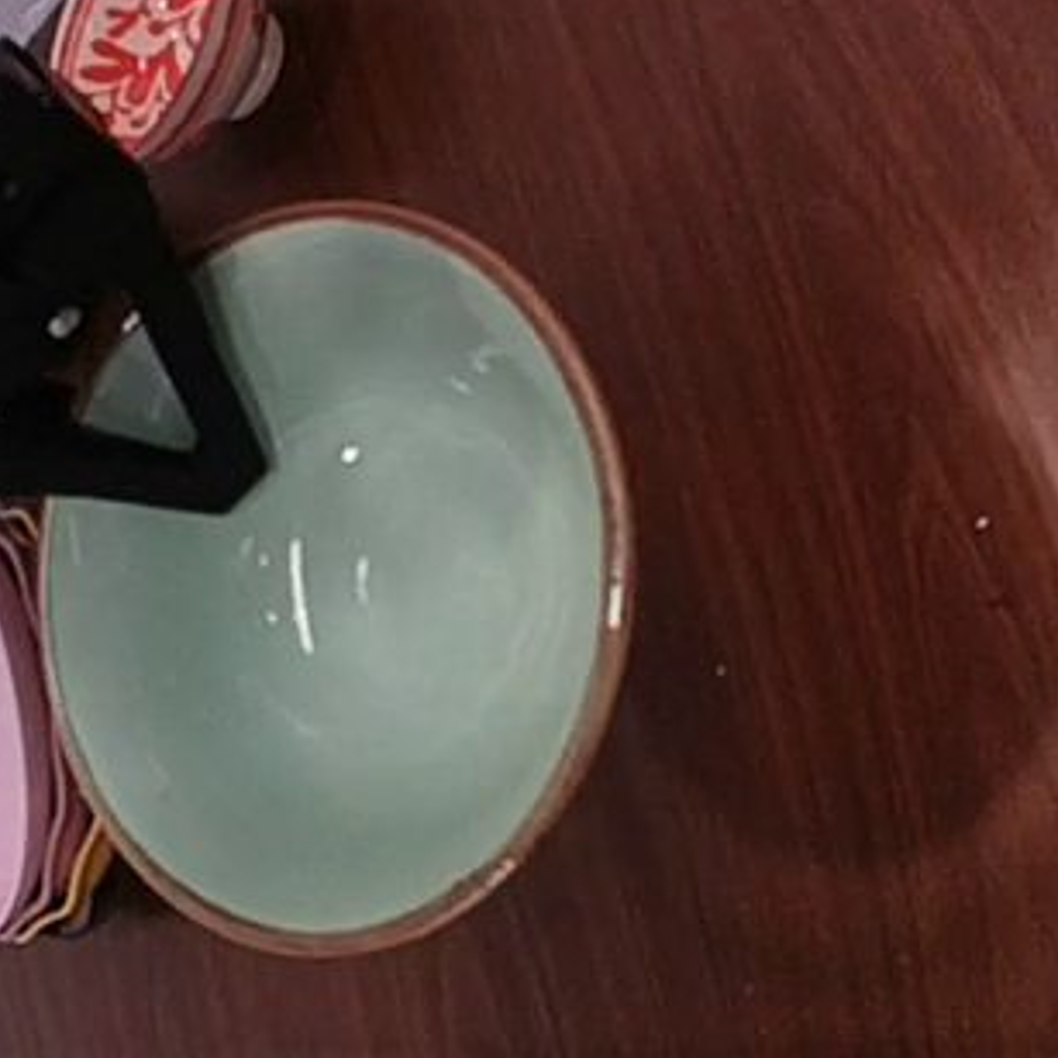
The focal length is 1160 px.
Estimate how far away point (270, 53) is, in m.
0.399
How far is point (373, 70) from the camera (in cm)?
37.7
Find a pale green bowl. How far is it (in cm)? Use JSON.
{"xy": [336, 690], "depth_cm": 22.3}
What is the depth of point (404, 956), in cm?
38.6
